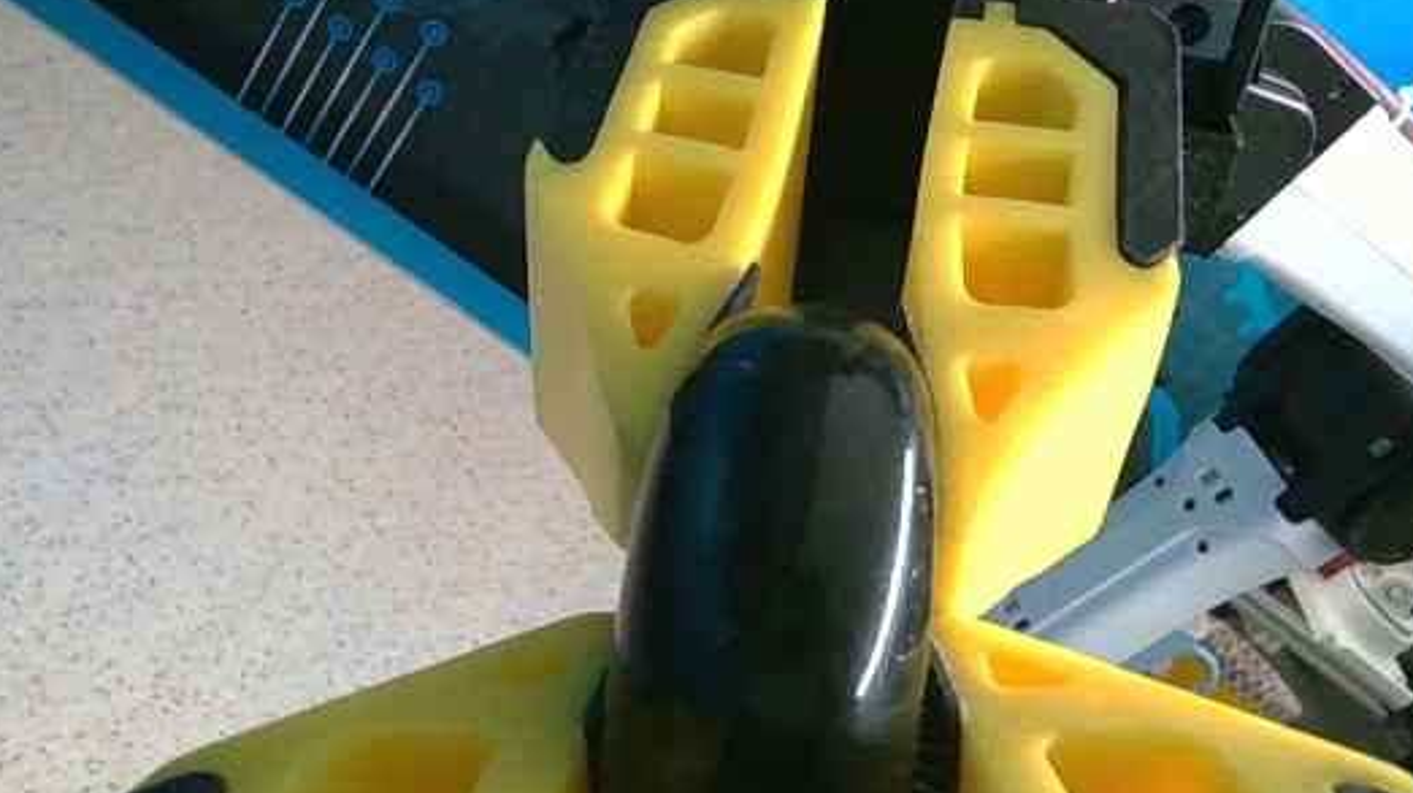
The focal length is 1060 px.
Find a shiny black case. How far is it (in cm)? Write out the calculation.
Location: (775, 558)
Opposite edges: (620, 608), (929, 648)
Span in the image = √((929 - 620)² + (648 - 608)²) = 312 px
True span ≈ 1.9 cm
Depth = focal length · true span / span in the image = 1060 · 1.9 / 312 = 6.5 cm
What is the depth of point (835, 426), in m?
0.068
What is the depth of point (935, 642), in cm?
7.8
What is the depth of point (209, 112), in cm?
73.0
